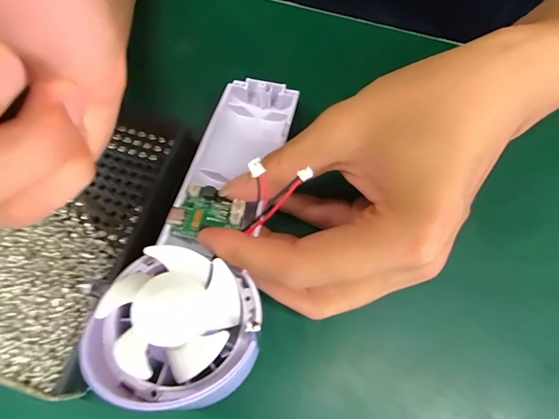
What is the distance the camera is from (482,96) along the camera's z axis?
13.9 cm

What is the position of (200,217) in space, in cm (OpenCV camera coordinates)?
(-3.7, 0.4, 16.5)

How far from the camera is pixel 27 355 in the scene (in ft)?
0.468

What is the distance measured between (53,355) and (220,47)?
0.218 m

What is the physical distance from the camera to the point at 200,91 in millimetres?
262

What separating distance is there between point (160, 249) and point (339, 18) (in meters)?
0.214

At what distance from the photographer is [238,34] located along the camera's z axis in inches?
10.18

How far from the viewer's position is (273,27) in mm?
260

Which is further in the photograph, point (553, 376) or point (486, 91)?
point (553, 376)

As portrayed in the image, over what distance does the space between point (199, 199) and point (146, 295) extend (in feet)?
0.186

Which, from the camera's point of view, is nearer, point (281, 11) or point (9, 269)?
point (9, 269)

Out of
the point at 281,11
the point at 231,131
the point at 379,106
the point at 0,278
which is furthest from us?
the point at 281,11

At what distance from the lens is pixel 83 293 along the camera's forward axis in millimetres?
157

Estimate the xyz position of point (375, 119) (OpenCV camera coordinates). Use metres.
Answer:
(0.036, -0.034, 0.133)

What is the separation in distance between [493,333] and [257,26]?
0.357 meters

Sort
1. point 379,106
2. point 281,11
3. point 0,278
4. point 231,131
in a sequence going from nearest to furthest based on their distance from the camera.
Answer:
point 379,106 → point 0,278 → point 231,131 → point 281,11

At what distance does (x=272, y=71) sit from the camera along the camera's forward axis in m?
0.268

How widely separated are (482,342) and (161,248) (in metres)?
0.350

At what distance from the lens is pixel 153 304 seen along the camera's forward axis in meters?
0.126

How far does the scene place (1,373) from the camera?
0.140m

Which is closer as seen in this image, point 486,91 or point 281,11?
point 486,91

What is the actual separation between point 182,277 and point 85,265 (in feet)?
0.207

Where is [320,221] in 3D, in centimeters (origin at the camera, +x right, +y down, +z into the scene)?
(2.1, 0.6, 18.2)
